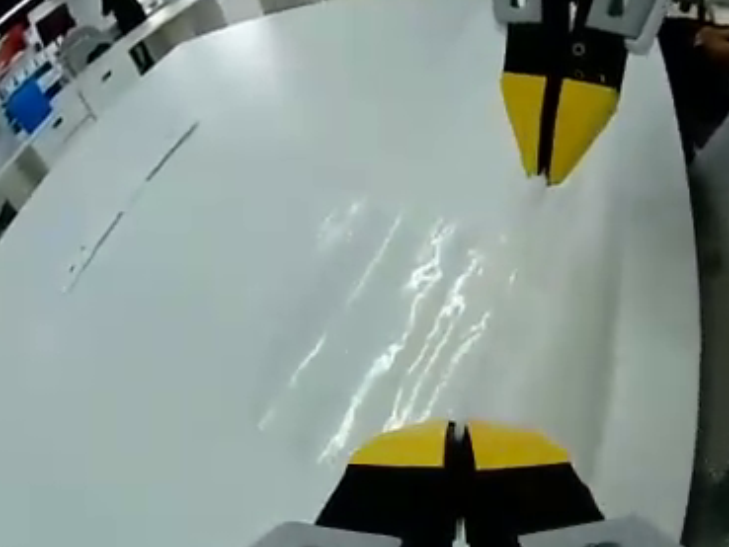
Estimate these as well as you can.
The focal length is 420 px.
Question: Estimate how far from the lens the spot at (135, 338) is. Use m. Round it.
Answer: 0.33 meters.

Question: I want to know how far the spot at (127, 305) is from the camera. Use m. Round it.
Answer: 0.36 meters.

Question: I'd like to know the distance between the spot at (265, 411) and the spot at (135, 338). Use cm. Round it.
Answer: 17 centimeters.

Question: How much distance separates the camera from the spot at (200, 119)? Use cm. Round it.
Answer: 56 centimeters.

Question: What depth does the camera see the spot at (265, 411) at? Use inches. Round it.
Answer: 10 inches.

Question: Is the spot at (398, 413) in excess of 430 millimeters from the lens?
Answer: No.

